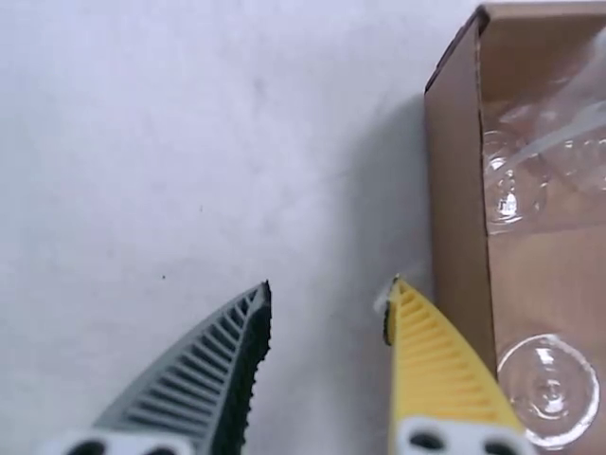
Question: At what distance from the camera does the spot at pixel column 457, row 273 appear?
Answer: 137 millimetres.

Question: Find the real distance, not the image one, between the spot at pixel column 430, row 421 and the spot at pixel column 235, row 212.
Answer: 107 millimetres.

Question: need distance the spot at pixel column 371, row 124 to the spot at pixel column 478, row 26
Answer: 55 millimetres.

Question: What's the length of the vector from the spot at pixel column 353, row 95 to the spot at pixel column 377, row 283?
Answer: 75 millimetres.

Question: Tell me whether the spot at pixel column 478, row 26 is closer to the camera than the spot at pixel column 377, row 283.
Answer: Yes.

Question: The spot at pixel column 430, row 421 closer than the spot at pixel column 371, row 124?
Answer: Yes.

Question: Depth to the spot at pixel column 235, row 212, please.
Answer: 167 millimetres.

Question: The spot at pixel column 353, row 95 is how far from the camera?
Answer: 171 millimetres.

